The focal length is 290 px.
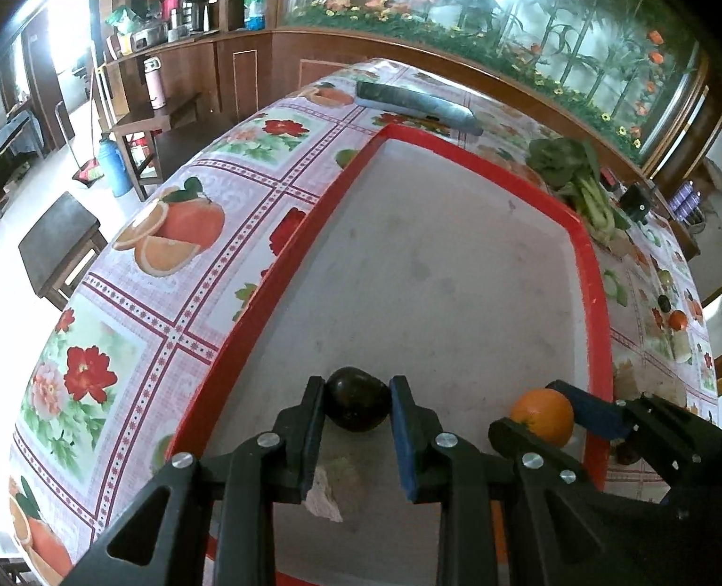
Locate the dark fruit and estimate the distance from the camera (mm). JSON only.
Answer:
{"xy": [358, 405], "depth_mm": 106}

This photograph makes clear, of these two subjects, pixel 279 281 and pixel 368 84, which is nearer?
pixel 279 281

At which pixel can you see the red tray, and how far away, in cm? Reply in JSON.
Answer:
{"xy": [247, 325], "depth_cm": 11.2}

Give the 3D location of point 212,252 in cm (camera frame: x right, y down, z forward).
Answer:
(-8.5, -2.4, 14.9)

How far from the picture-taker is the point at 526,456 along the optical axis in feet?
0.210

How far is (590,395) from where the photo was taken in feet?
0.359

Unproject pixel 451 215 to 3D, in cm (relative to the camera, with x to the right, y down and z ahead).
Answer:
(6.7, -5.8, 20.2)

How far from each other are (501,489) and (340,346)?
0.095m

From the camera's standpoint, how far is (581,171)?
24.9 cm

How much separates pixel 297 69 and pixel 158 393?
1308 mm

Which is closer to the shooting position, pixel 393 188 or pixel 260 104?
pixel 393 188

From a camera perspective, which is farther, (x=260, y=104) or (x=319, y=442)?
(x=260, y=104)

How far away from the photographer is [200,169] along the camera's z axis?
180mm

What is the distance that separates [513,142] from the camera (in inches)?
12.73

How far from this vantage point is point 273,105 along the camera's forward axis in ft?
0.840

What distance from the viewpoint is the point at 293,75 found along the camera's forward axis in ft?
3.152

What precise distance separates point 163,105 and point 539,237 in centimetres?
135.9

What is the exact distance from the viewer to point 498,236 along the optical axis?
0.660ft

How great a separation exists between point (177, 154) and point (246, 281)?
81.2 cm
